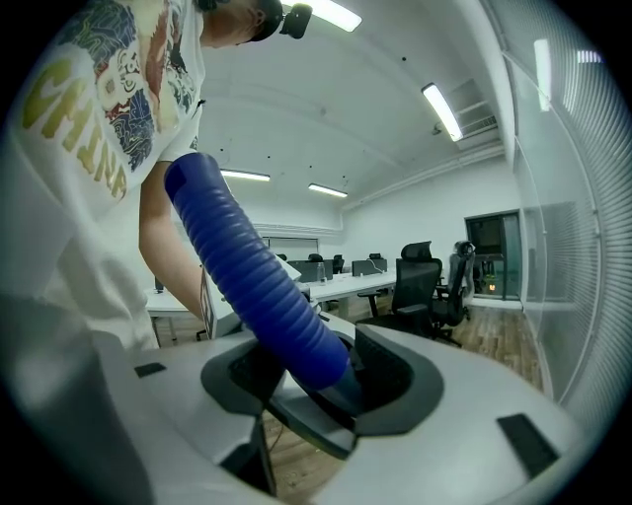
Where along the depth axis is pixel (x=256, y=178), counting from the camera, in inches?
118.0 in
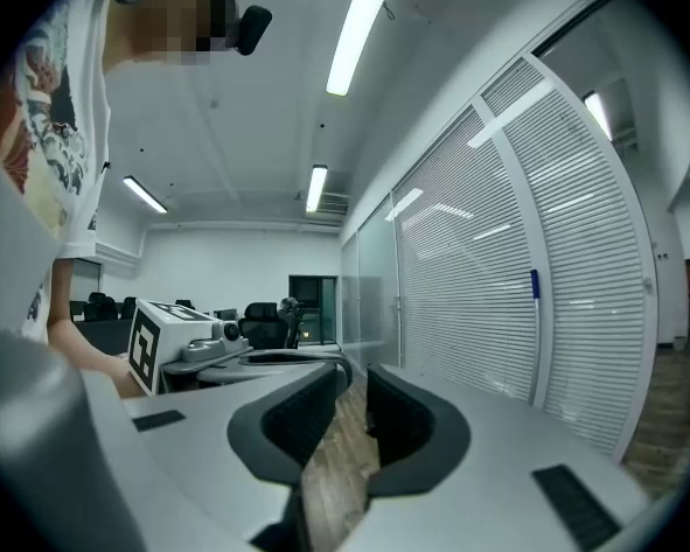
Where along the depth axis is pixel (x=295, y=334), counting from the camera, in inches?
79.5 in
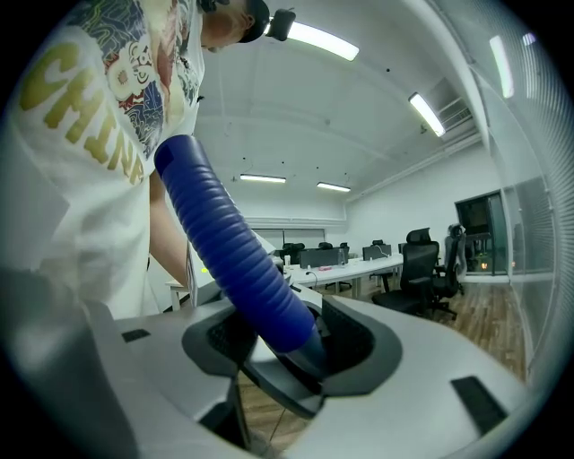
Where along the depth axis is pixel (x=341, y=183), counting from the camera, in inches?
191.2 in
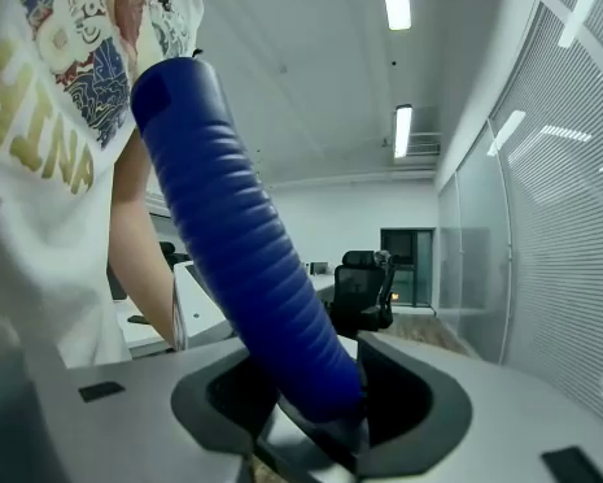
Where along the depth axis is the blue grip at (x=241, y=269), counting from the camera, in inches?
2.5 in
